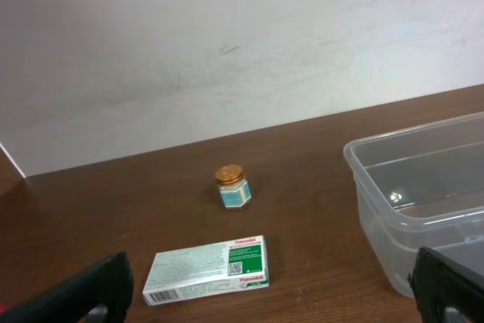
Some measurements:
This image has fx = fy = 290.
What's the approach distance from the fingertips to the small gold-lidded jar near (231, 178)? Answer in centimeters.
26.7 centimeters
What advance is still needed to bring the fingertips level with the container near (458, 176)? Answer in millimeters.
212 millimeters
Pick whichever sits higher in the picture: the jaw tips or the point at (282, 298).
The jaw tips
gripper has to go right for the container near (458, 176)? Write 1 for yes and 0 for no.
1
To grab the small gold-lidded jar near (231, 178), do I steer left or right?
Left
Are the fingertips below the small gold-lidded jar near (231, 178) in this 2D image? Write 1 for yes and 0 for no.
1
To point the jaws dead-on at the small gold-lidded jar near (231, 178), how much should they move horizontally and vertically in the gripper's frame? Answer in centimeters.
5.8 centimeters left; 11.8 centimeters down
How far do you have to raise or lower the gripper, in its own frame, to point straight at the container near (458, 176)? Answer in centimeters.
8.3 centimeters down
